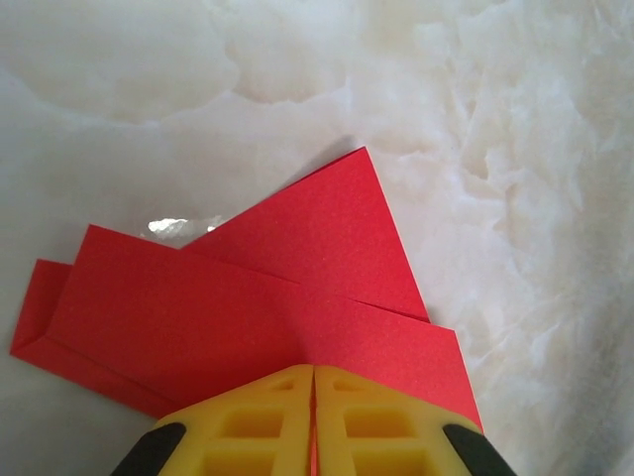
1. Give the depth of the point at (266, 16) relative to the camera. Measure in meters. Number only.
0.080
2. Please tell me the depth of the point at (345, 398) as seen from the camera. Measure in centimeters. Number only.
7.3
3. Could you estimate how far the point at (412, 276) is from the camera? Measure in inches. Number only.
4.3
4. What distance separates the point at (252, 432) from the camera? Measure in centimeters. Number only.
7.3
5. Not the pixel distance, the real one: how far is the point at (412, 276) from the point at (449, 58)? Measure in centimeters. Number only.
6.3
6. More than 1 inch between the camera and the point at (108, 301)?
Yes
